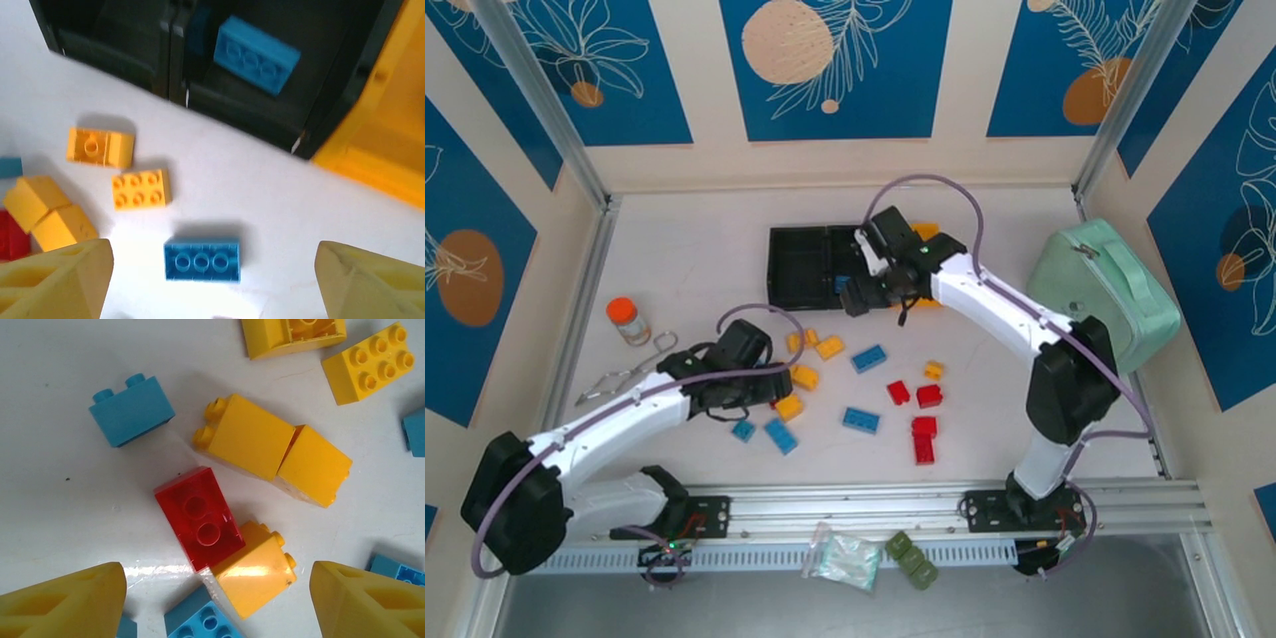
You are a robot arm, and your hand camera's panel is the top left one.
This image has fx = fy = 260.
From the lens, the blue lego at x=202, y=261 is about 22.0 centimetres away.
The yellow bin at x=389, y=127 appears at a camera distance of 21.3 centimetres.
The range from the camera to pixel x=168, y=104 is 24.5 centimetres.
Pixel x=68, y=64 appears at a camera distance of 25.9 centimetres.
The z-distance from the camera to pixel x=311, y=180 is 22.6 centimetres.
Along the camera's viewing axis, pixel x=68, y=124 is 25.9 centimetres out.
